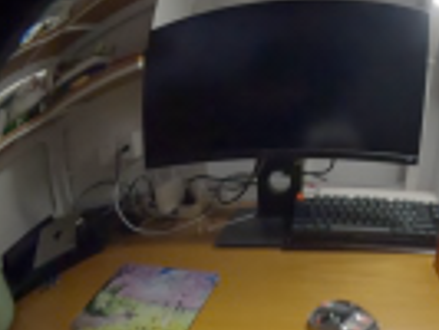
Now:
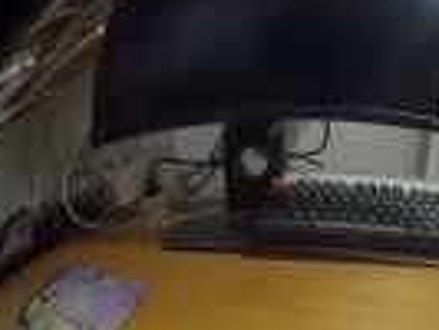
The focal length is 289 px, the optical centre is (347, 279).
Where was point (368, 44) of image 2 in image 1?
[365, 105]
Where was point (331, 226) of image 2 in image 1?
[342, 228]
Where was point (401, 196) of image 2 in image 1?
[387, 205]
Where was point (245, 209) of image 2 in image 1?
[274, 216]
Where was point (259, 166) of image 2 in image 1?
[284, 184]
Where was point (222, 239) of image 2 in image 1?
[264, 239]
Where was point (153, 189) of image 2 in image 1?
[189, 200]
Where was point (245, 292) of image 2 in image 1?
[291, 273]
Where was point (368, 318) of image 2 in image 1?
[370, 285]
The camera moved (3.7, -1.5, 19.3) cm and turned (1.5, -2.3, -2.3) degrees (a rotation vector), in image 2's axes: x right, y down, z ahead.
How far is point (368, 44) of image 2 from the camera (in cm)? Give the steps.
In image 1: (365, 105)
Lens distortion: too large to triangulate
Depth ≈ 25.3 cm
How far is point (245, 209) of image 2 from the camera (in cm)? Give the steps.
In image 1: (274, 216)
Lens distortion: too large to triangulate
Depth ≈ 47.0 cm
